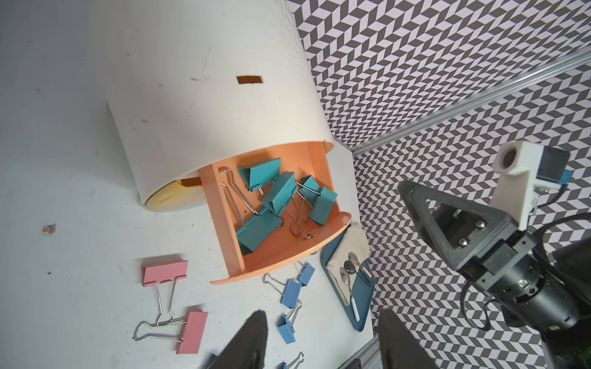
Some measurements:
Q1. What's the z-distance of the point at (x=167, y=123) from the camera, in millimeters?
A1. About 172 mm.

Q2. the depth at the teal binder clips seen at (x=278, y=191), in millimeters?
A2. About 250 mm.

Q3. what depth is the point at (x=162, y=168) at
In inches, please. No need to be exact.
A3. About 7 in.

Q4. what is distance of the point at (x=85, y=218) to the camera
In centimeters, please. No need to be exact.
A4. About 26 cm.

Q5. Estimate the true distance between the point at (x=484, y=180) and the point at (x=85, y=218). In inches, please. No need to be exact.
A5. About 38 in.

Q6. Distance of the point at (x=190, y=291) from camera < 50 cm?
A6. Yep.

